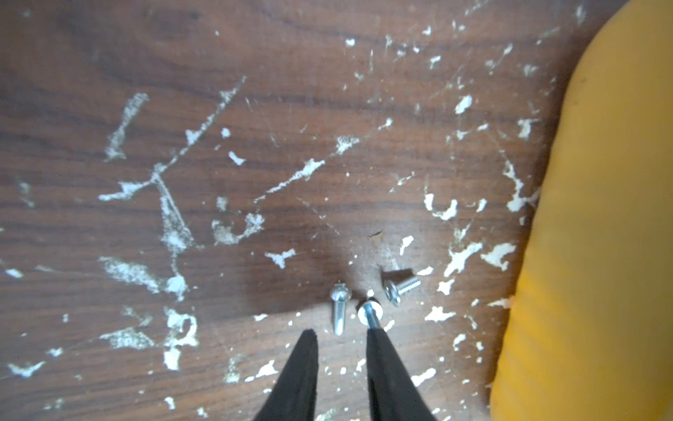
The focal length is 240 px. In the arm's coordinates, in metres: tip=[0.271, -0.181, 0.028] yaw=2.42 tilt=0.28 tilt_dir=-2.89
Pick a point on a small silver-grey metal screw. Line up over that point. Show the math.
Small silver-grey metal screw: at (340, 293)
Spot straight below the gripper: (334, 316)
Gap right in the picture ≈ 0.004 m
Gap up in the picture ≈ 0.011 m
Picture right, in the arm's axes = (cos(yaw), sin(yaw)) = (cos(2.42), sin(2.42)) = (-0.751, 0.661)
Picture up, in the arm's axes = (-sin(yaw), cos(yaw)) = (-0.661, -0.751)
Move = gap right × picture right + gap up × picture up = 0.004 × (-0.751, 0.661) + 0.011 × (-0.661, -0.751) = (-0.010, -0.006) m
New position = tip + move = (0.271, -0.181) + (-0.010, -0.006) = (0.261, -0.187) m
Distance to move = √((-0.010)² + (-0.006)²) = 0.012 m
Already lined up (within 0.02 m)? 0.012 < 0.02, so yes
